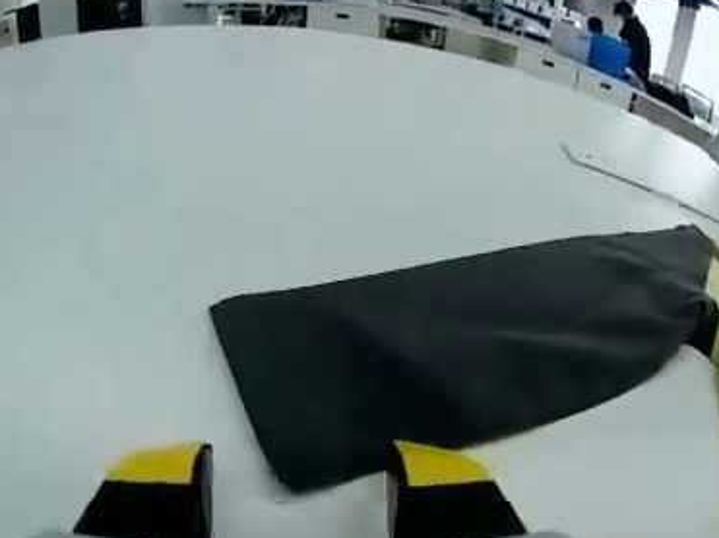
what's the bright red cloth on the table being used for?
the cloth is dark, almost black, not red
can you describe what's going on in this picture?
a dark piece of fabric is lying on a big white table, with two black and yellow gripper fingers in front of it. at the right edge something black and yellow is by the other end of the fabric. in the background there are white counters with drawers, something blue and a person in dark clothes.
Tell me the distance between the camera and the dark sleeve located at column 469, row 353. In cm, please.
17.1 centimetres
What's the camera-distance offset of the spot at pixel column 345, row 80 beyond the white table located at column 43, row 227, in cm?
31.3 centimetres
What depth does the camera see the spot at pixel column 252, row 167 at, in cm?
28.0 centimetres
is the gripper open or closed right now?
it's open, with a clear gap between the two fingers.
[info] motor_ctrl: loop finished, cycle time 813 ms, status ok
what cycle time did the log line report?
it reported a cycle time of 813 ms.
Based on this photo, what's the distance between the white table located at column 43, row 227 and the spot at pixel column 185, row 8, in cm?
263.3 centimetres
